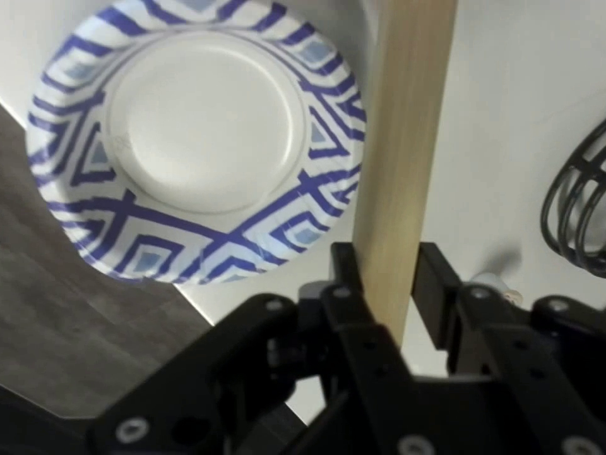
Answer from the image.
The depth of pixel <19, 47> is 19.6 cm.
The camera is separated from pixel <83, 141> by 21.2 cm.
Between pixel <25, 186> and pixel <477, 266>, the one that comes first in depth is pixel <477, 266>.
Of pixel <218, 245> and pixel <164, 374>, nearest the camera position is pixel <164, 374>.
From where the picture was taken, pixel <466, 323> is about 12.1 cm away.
